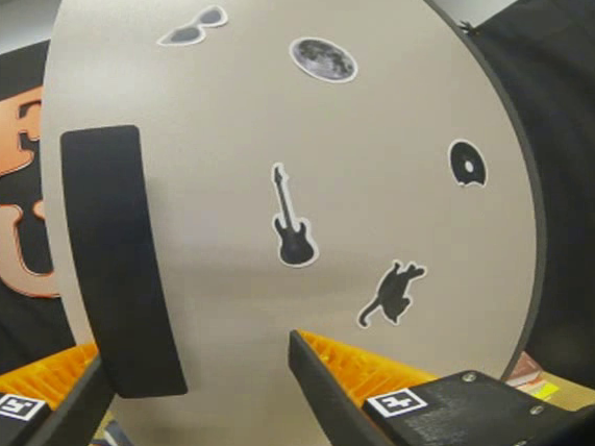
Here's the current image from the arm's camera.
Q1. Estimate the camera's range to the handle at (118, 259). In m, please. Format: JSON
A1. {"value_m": 0.098}

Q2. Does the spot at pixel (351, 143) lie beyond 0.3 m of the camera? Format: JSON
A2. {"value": false}

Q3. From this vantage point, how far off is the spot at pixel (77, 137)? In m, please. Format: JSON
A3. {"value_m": 0.090}

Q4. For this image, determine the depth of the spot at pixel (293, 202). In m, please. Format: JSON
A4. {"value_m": 0.155}

